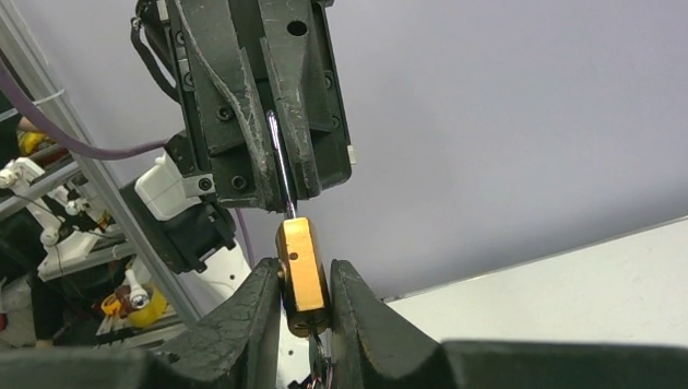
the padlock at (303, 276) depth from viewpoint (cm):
12.2
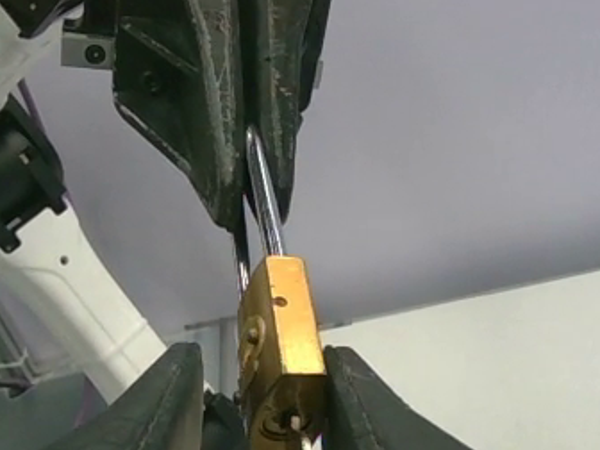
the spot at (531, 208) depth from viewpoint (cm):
86.2
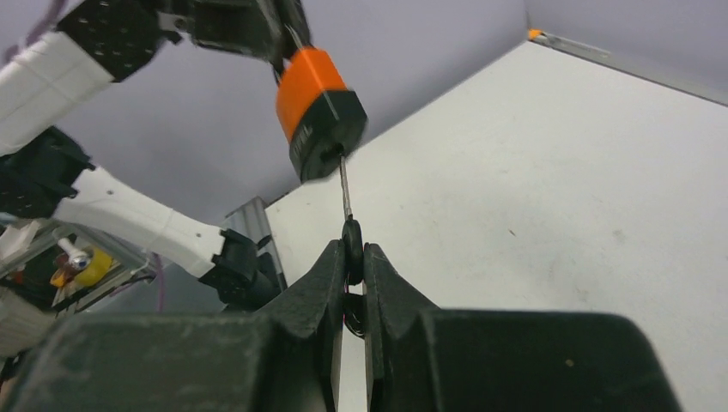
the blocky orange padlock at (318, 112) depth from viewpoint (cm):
15.2
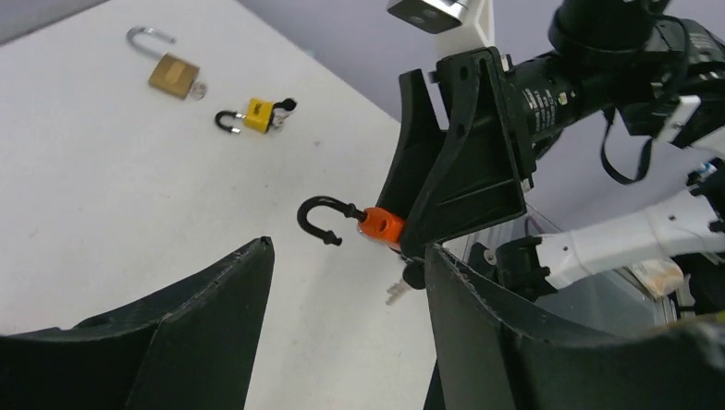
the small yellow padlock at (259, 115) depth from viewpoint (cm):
60.1
